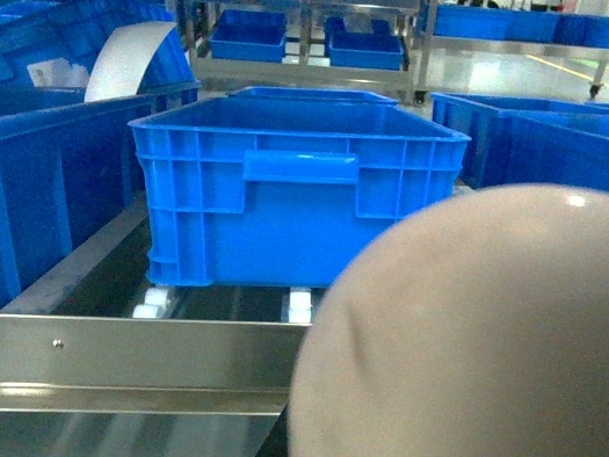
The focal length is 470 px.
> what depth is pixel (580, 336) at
6.0 centimetres.
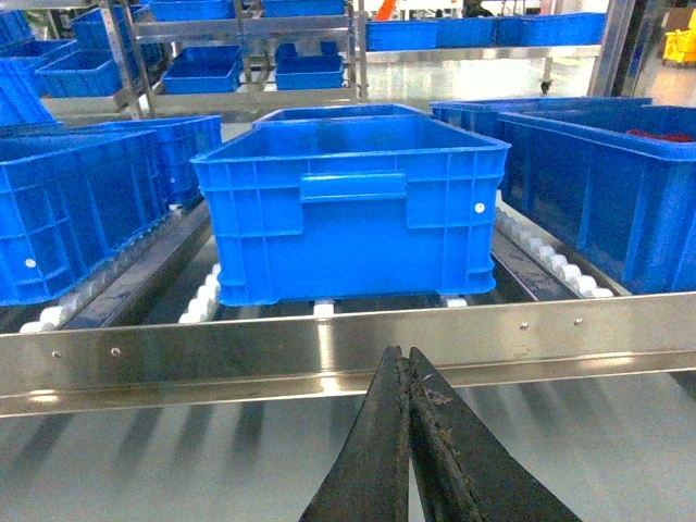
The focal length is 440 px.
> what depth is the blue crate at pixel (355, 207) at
44.5 centimetres.
